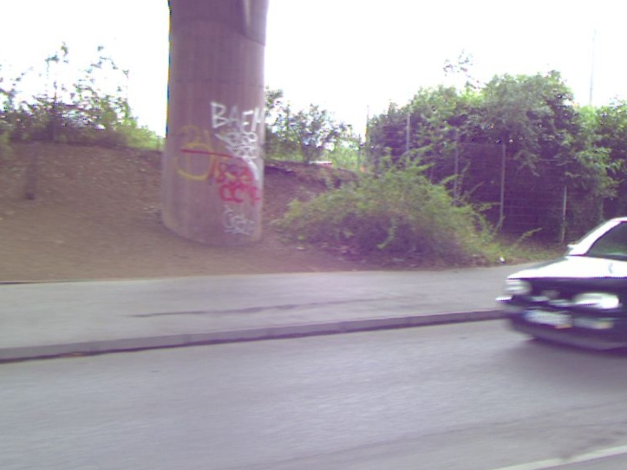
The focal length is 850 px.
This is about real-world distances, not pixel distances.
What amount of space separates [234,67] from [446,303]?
7.23m

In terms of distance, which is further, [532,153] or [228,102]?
[532,153]

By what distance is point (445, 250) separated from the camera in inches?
686

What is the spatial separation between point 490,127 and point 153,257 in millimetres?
11203

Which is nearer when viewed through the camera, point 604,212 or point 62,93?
point 62,93

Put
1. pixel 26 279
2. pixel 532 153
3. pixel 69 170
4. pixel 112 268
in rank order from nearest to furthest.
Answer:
pixel 26 279 < pixel 112 268 < pixel 69 170 < pixel 532 153

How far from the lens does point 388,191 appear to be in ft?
60.2

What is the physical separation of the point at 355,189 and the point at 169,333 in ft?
30.4

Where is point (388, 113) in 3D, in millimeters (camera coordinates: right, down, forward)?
(2032, -3178, 23025)

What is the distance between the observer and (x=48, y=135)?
20.8 m

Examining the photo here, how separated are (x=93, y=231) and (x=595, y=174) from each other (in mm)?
13292

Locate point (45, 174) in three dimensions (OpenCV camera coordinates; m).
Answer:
(-5.55, -1.22, 17.95)

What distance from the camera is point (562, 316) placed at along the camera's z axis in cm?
953

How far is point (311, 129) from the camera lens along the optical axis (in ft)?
73.8

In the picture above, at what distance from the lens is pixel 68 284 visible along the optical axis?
11.7 m

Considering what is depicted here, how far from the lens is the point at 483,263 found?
16587 millimetres

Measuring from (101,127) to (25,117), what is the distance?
184 cm

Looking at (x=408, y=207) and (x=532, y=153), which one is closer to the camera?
(x=408, y=207)

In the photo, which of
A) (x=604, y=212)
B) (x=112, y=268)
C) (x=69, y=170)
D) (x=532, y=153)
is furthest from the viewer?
(x=604, y=212)

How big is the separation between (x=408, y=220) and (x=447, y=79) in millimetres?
8266

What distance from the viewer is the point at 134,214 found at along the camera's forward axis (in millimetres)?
16950

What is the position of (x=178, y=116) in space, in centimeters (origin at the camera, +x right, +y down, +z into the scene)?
(-260, -219, 1649)

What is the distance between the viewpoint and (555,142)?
22496 millimetres
